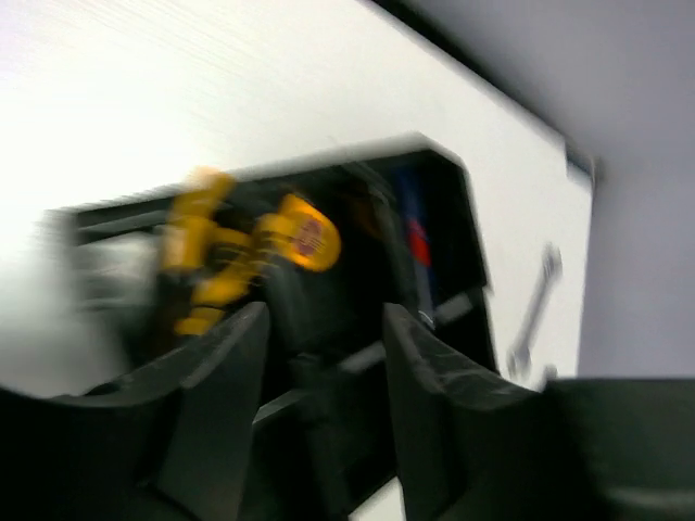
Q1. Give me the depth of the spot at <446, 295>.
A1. Somewhere near 0.436 m.

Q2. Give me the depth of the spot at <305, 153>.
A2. Somewhere near 0.418 m.

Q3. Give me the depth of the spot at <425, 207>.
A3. Somewhere near 0.479 m.

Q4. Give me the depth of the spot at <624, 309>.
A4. Somewhere near 0.784 m.

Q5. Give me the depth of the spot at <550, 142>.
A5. Somewhere near 0.700 m.

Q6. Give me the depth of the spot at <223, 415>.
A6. Somewhere near 0.096 m.

